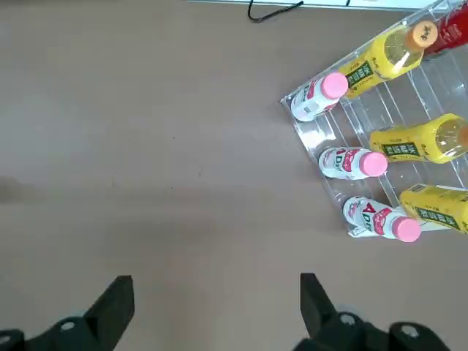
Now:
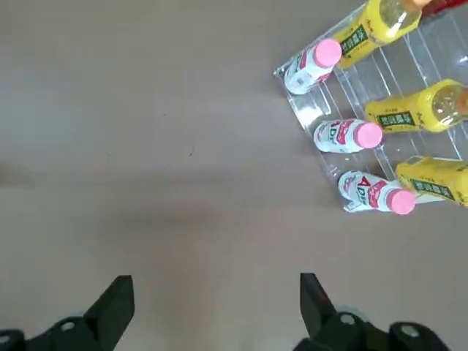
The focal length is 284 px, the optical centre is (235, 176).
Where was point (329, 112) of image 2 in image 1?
[334, 138]
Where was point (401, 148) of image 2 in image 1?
[405, 175]
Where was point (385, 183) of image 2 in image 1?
[390, 211]
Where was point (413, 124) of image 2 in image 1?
[417, 155]
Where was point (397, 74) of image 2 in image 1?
[400, 105]
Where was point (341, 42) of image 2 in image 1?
[346, 75]
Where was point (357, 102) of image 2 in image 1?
[363, 131]
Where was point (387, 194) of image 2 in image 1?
[393, 222]
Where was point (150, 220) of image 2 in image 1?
[155, 241]
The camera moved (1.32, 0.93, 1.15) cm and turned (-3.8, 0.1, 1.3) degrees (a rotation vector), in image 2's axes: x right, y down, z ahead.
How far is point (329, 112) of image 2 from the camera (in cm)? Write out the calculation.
Match in image 1: (334, 138)
Lens distortion: small
With the camera's turn undone = (334, 138) rotated by (3.8, -0.1, -1.3) degrees = (333, 116)
Disparity in x = 333 - 329 = 4 px, too small to triangulate
Depth by eye ≈ 61.8 cm
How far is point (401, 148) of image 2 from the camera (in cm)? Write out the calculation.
Match in image 1: (405, 175)
Lens distortion: small
With the camera's turn undone = (405, 175) rotated by (3.8, -0.1, -1.3) degrees = (405, 152)
Disparity in x = 405 - 401 = 4 px, too small to triangulate
Depth by eye ≈ 57.9 cm
